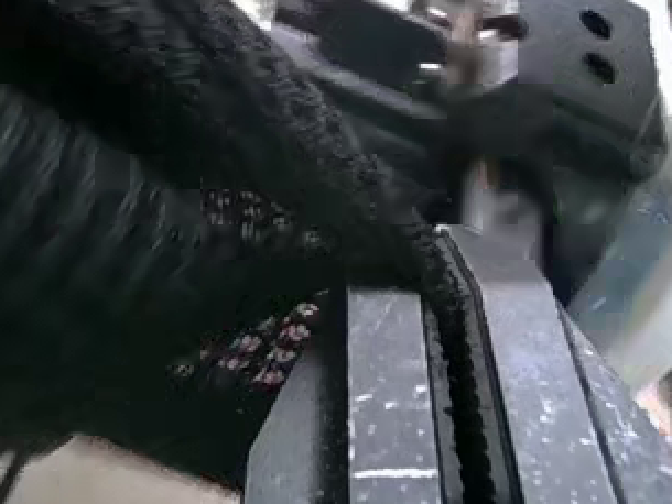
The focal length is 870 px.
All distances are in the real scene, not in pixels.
[INFO] the point at (651, 207) ↔ the point at (206, 128) distance: 0.069 metres
[INFO] farther from camera (the point at (516, 408) vs the point at (651, 207)): The point at (651, 207)
[INFO] farther from viewpoint the point at (653, 135) vs the point at (428, 236): The point at (653, 135)
[INFO] viewer distance to the point at (76, 203): 0.075 metres
[INFO] the point at (298, 240) depth value: 0.083 metres
